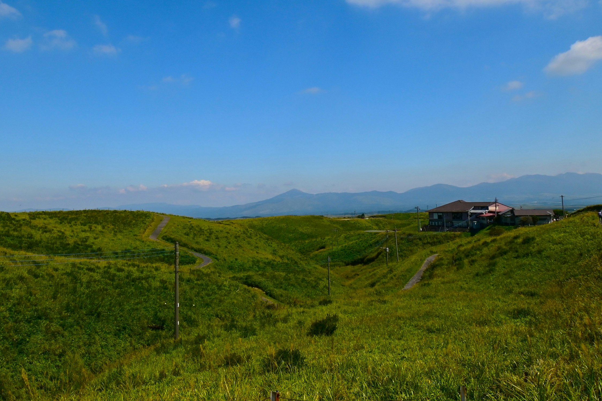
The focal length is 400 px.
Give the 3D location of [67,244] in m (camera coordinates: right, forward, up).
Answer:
(-25.81, 42.86, -4.82)

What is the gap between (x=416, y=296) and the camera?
32275mm

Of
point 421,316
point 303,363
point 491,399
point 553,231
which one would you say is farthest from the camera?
point 553,231

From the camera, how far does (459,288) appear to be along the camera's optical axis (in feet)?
112

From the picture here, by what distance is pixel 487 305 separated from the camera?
79.0 ft

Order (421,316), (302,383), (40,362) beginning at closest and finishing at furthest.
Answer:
1. (302,383)
2. (40,362)
3. (421,316)

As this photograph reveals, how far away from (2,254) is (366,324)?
92.7ft

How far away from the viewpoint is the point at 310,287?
49.7 metres

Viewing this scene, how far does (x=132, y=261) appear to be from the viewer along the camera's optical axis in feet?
131

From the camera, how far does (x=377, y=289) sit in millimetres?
47179

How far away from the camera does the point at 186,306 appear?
3008 centimetres

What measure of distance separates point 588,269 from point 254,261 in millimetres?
37586

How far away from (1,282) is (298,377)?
22411mm

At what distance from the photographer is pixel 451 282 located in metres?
37.2

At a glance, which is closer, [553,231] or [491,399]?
[491,399]

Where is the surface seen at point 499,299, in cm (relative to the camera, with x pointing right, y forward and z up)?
(1202, 2666, -590)

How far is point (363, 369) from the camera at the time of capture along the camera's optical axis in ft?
37.4

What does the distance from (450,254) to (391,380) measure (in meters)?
42.5

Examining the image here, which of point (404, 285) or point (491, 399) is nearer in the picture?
point (491, 399)

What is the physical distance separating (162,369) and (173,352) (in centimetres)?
441

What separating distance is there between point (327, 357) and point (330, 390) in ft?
22.1

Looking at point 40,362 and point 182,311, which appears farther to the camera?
point 182,311

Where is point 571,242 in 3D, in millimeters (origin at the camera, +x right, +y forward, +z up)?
(23045, 37177, -3347)
